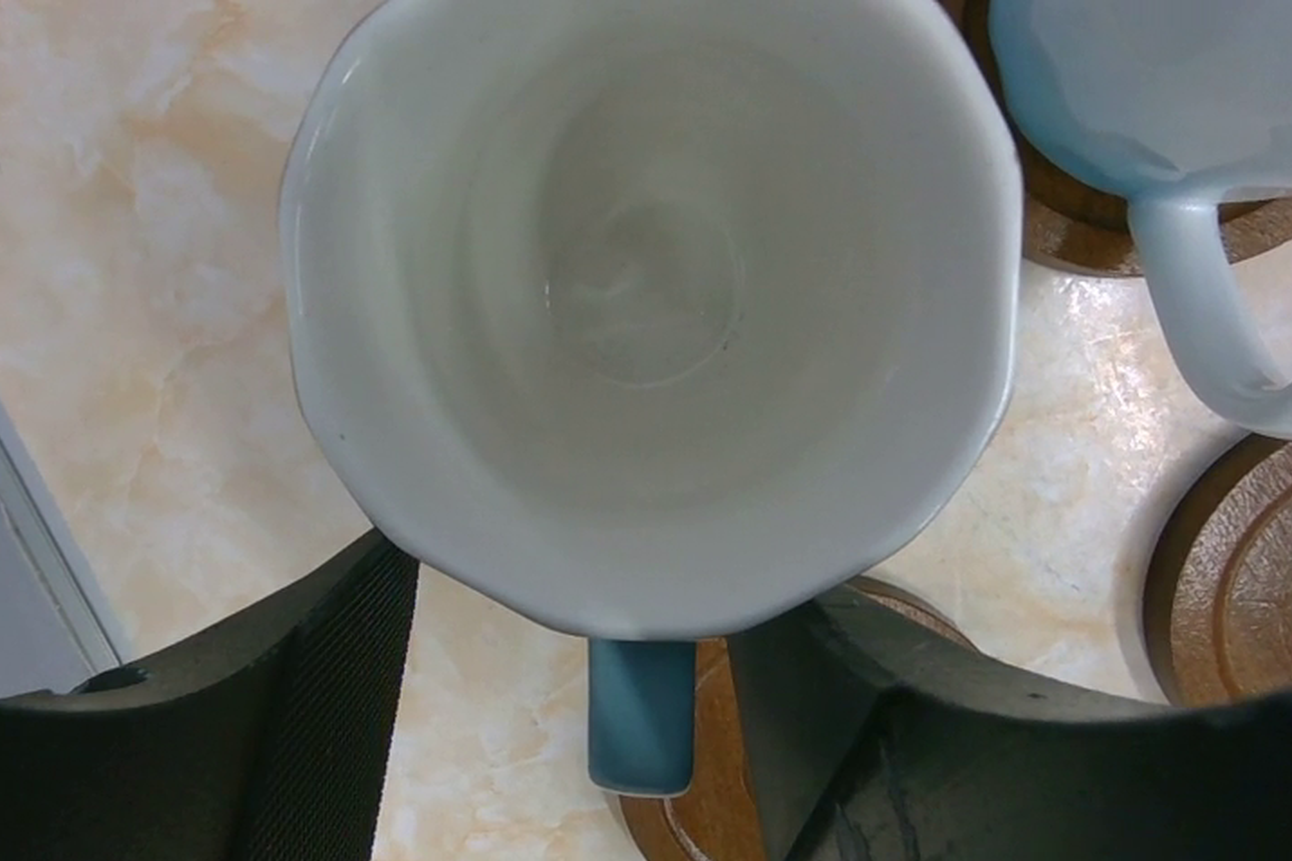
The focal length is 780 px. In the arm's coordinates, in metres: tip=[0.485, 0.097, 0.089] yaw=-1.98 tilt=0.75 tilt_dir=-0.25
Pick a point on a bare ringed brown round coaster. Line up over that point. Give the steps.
Bare ringed brown round coaster: pixel (695, 829)
Going straight down, the gripper lands at: (601, 473)
Error right in the image ≈ 0.029 m
Error up in the image ≈ -0.103 m
Image right, in the arm's axes = (cos(yaw), sin(yaw)) = (cos(-1.98), sin(-1.98)) = (-0.398, -0.917)
Image up, in the arm's axes = (-sin(yaw), cos(yaw)) = (0.917, -0.398)
Move = error right × image right + error up × image up = 0.029 × (-0.398, -0.917) + (-0.103) × (0.917, -0.398) = (-0.106, 0.014) m
New position = tip + move = (0.485, 0.097) + (-0.106, 0.014) = (0.379, 0.111) m
Distance to move = √((-0.106)² + 0.014²) = 0.107 m
Lined up to begin with (within 0.02 m)? 0.107 ≥ 0.02, so no
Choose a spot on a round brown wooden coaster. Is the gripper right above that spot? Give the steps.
Round brown wooden coaster: pixel (1231, 587)
Going straight down, the gripper lands at: (601, 473)
Error right in the image ≈ 0.159 m
Error up in the image ≈ -0.024 m
Image right, in the arm's axes = (cos(yaw), sin(yaw)) = (cos(-1.98), sin(-1.98)) = (-0.398, -0.917)
Image up, in the arm's axes = (-sin(yaw), cos(yaw)) = (0.917, -0.398)
Move = error right × image right + error up × image up = 0.159 × (-0.398, -0.917) + (-0.024) × (0.917, -0.398) = (-0.085, -0.136) m
New position = tip + move = (0.485, 0.097) + (-0.085, -0.136) = (0.400, -0.039) m
Distance to move = √((-0.085)² + (-0.136)²) = 0.160 m
Lined up (within 0.02 m)? 0.160 ≥ 0.02, so no
